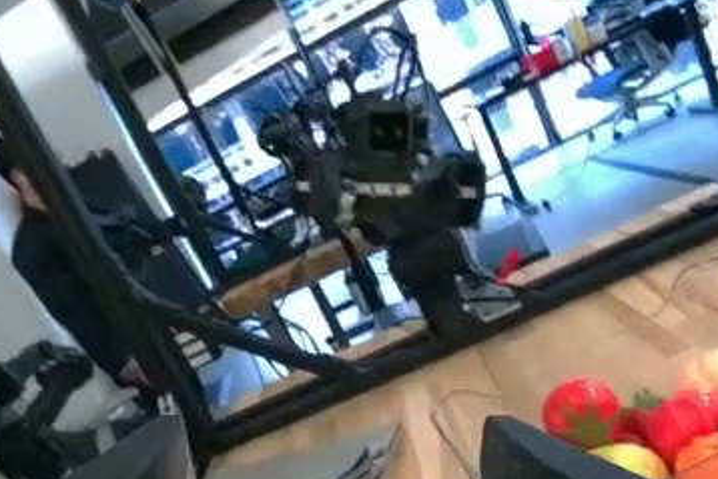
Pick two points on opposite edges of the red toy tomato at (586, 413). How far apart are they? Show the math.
Real size: about 5.2 cm
Edge pixels: (542, 413), (620, 413)
Size in pixels = 620 - 542 = 78 px
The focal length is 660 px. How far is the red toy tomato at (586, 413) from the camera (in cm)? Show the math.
Distance = focal length * real size / size in pixels = 660 * 5.2 / 78 = 44.0 cm
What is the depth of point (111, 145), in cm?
402.3
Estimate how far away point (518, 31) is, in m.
3.797
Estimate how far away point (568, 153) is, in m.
4.021
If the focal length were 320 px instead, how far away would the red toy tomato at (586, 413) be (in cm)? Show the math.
Distance = focal length * real size / size in pixels = 320 * 5.2 / 78 = 21.3 cm
